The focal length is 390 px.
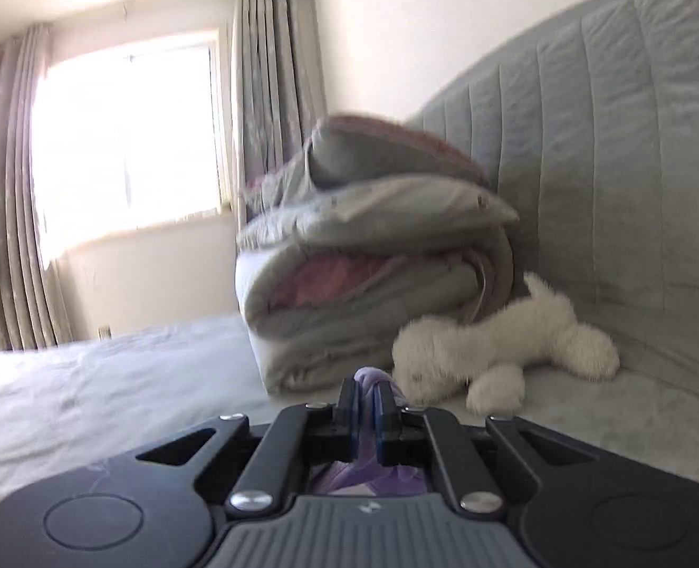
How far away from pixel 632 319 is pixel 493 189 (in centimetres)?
46.3

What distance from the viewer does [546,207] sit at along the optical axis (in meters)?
0.665

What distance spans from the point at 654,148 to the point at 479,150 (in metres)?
0.490

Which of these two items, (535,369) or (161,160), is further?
(161,160)

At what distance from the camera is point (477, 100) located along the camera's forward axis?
88.9 cm

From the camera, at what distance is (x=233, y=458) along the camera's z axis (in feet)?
0.251

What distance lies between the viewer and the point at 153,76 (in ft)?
7.428

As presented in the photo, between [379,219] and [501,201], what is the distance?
0.985 feet

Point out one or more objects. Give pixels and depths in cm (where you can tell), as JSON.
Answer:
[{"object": "lilac garment", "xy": [370, 381]}, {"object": "padded headboard", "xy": [628, 165], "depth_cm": 48.0}, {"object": "white plush dog", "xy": [501, 349], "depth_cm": 51.4}]

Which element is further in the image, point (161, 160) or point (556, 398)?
point (161, 160)

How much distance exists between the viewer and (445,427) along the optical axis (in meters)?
0.085

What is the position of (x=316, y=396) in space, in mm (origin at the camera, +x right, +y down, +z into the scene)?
(-51, 173, 585)

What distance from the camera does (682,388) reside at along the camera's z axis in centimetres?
33.6

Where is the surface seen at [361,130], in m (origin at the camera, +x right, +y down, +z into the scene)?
(0.019, -0.281, 0.680)

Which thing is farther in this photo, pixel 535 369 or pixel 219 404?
pixel 219 404

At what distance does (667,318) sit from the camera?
1.337ft

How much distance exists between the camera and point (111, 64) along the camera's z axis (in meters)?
2.125

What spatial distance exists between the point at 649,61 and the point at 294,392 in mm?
802
